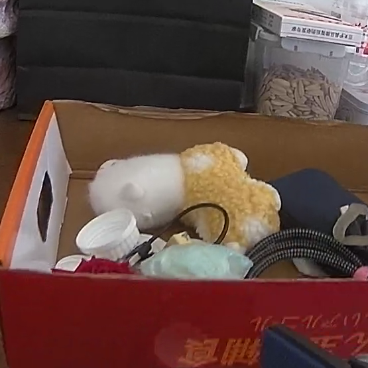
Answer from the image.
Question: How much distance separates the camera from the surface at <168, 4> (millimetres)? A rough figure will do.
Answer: It's about 512 millimeters away.

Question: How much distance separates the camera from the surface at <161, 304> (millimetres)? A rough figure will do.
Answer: It's about 212 millimeters away.

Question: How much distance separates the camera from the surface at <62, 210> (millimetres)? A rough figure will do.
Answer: It's about 363 millimeters away.

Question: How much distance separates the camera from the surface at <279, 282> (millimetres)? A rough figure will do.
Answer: It's about 214 millimeters away.

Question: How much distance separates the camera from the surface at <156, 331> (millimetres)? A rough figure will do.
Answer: It's about 222 millimeters away.

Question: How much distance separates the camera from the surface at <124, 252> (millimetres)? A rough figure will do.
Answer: It's about 307 millimeters away.

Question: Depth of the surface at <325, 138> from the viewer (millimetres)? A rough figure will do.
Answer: It's roughly 442 millimeters from the lens.

